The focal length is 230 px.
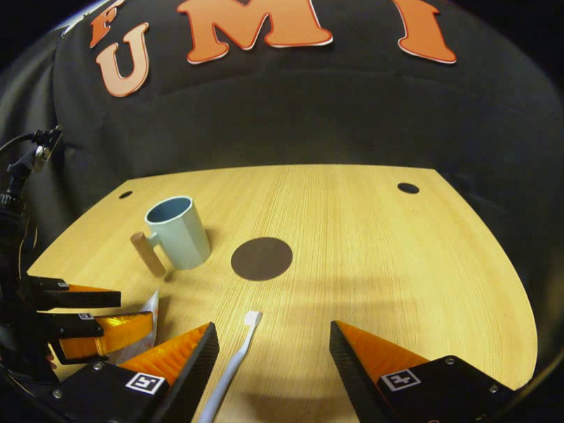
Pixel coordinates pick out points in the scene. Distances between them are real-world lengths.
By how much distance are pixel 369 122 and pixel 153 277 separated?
55.6 centimetres

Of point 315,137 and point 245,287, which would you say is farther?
point 315,137

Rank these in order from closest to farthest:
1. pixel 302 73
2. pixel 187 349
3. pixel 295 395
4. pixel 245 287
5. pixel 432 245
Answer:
pixel 187 349 < pixel 295 395 < pixel 245 287 < pixel 432 245 < pixel 302 73

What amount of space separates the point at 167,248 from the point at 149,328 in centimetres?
10.9

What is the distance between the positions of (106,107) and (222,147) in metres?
0.481

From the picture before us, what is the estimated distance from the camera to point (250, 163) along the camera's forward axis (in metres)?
0.622

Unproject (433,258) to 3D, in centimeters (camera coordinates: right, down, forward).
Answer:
(20.1, 6.4, 23.8)

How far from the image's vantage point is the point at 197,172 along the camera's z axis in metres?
0.623

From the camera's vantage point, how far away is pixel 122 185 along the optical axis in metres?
0.651

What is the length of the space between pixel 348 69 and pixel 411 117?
193 mm

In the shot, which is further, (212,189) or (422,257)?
(212,189)

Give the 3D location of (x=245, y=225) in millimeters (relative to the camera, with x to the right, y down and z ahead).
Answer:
(-55, 24, 338)

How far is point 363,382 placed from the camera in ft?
0.209

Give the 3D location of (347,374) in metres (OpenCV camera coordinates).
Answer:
(0.037, 0.096, 0.083)

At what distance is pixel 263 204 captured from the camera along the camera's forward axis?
1.304ft

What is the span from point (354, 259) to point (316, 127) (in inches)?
15.57

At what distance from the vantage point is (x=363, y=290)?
211 millimetres

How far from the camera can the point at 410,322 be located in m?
0.165

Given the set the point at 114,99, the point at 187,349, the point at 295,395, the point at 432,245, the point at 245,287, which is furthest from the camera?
the point at 114,99

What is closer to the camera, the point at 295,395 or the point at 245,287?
the point at 295,395

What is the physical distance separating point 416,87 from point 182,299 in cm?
63.2

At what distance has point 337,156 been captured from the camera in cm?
55.8

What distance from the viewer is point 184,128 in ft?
1.883
